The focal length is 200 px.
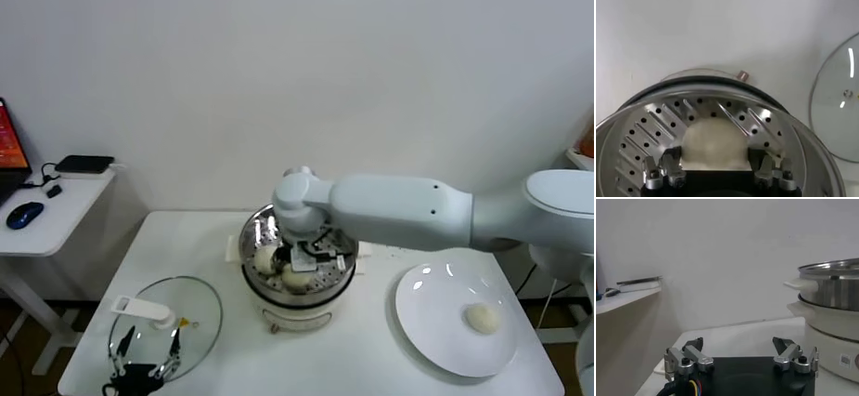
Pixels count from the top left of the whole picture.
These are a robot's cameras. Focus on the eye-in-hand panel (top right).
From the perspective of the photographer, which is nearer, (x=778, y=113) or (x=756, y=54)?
(x=778, y=113)

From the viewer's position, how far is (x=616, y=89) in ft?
1.204

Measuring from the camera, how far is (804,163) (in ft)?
0.895

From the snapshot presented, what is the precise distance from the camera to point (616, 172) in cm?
25.7

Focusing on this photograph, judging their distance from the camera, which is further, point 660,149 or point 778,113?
point 660,149

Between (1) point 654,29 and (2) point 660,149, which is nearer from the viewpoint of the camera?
(2) point 660,149

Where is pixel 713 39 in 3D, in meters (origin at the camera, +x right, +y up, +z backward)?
(-0.026, 0.108, -0.371)

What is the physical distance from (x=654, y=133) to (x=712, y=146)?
87 millimetres

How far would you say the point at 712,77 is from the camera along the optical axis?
0.187 metres

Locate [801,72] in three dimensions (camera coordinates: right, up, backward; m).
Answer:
(0.143, 0.050, -0.412)

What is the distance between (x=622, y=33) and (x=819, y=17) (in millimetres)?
360

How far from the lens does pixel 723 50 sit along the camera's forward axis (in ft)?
1.243

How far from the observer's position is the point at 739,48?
382 mm

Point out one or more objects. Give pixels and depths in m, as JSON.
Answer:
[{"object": "steamed baozi", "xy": [715, 140], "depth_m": 0.214}, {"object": "perforated tray", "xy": [644, 134], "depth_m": 0.248}]

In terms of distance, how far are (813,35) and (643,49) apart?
1.039 feet

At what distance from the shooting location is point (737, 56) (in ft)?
1.263

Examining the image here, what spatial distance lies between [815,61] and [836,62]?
4.0 cm

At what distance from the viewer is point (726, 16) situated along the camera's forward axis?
364 mm
